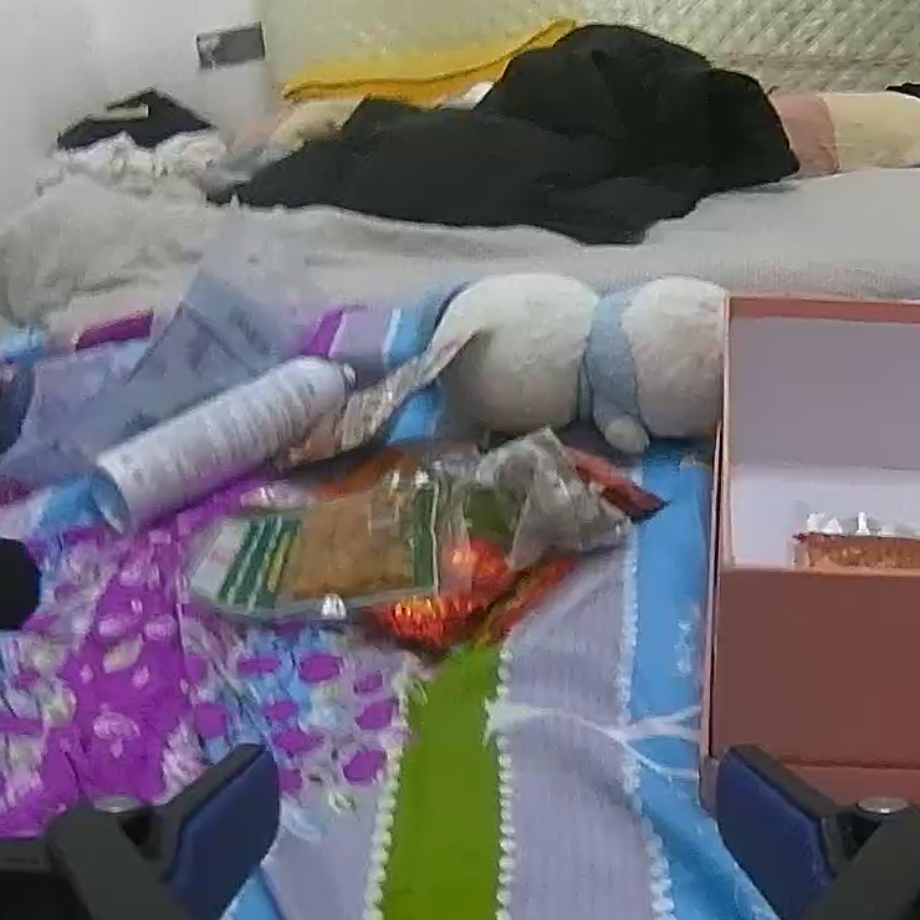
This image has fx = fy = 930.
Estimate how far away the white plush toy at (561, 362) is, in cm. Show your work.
Physical size: about 18.0 cm
Endpoints: (453, 360), (722, 367)
Apparent size = sqrt((722 - 453)^2 + (367 - 360)^2) = 269 px
Depth = focal length * physical size / apparent size = 930 * 18.0 / 269 = 62.2 cm
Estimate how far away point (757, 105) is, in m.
0.97
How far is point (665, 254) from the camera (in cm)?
80.3
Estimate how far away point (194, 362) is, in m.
0.63
